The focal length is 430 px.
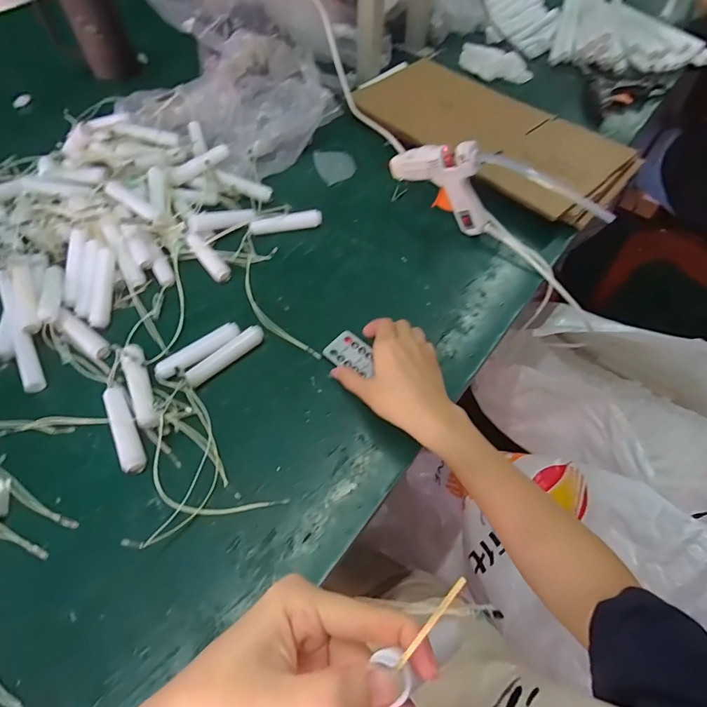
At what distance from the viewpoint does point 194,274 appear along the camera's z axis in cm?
50.9

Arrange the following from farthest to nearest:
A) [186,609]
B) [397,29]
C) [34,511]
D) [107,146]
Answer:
[397,29] > [107,146] > [34,511] > [186,609]

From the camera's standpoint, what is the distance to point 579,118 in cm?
77.7

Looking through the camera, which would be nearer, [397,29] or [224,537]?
[224,537]

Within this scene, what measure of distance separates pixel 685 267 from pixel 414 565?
1.099 m

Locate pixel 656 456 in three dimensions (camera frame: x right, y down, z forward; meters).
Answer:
(0.512, 0.174, 0.730)

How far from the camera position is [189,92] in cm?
61.2

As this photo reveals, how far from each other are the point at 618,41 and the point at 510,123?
38.5 centimetres

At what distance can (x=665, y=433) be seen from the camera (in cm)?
71.2

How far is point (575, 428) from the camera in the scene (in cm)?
66.8

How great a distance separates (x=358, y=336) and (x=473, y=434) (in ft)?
0.539

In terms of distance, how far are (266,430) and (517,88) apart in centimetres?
80.1

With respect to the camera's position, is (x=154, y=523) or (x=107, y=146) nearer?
(x=154, y=523)

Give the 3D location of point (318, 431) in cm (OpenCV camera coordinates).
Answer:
(-3.3, 7.5, 41.2)

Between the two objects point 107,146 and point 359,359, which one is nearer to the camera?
point 359,359

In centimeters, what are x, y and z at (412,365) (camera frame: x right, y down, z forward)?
(5.2, 1.0, 38.1)

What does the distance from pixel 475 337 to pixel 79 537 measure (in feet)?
1.389

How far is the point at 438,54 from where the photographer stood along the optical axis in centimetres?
87.4

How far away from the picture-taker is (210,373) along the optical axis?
0.427 metres

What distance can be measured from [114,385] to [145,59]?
716 millimetres

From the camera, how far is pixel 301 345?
46.1 cm

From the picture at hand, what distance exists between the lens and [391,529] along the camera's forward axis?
817 mm

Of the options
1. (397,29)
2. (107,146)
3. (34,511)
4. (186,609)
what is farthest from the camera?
(397,29)
